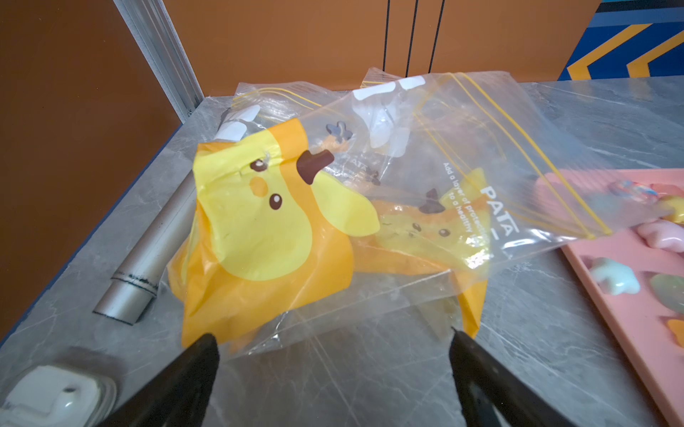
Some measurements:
Q: Do the fingers need to come up or go down in the wrist cam's view to aim at the ziploc bag at column 359, row 184?
A: up
Q: distance gripper fingertips→the silver metal cylinder? (in mm)
A: 151
Q: Is the gripper going to be short of the ziploc bag at column 359, row 184 even after moving 100 millimeters in the direction it points?
A: no
Q: left or right of the jaws: the ziploc bag at column 359, row 184
A: right
